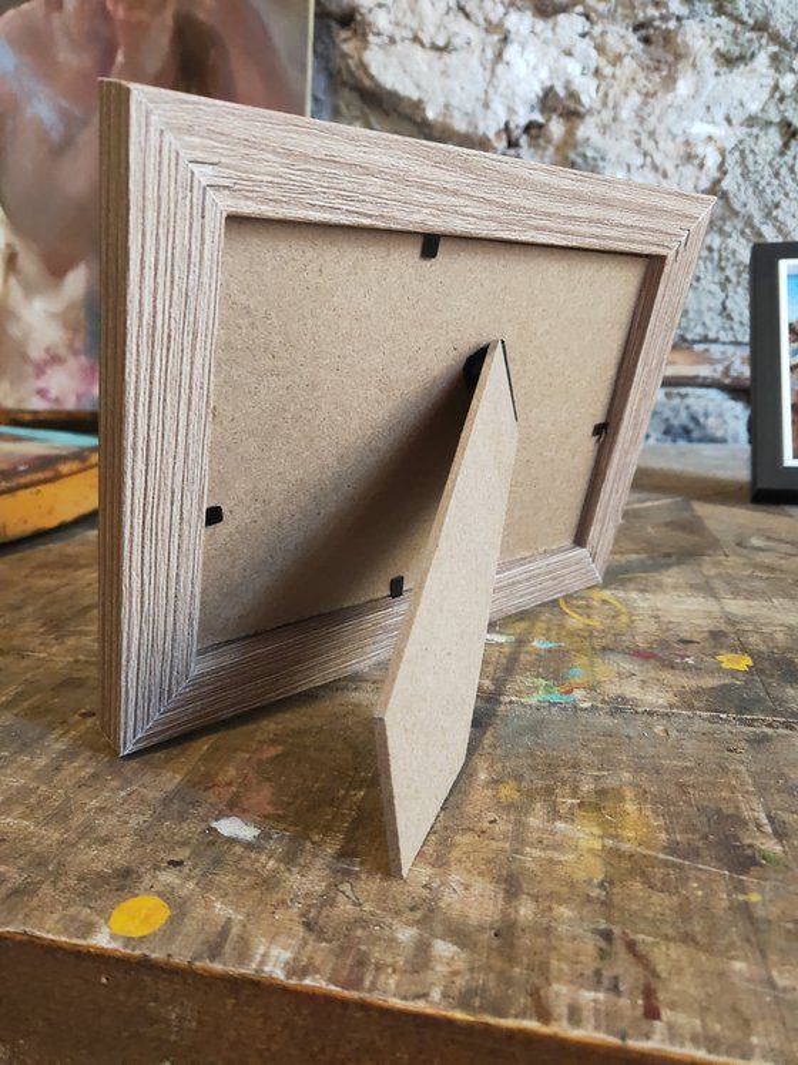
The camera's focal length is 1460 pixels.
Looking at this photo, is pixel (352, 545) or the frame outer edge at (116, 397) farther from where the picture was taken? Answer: pixel (352, 545)
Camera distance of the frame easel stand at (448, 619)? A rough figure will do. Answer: approximately 35 cm
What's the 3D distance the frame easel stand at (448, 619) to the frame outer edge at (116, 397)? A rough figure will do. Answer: approximately 9 cm
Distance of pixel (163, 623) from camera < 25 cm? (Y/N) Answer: N
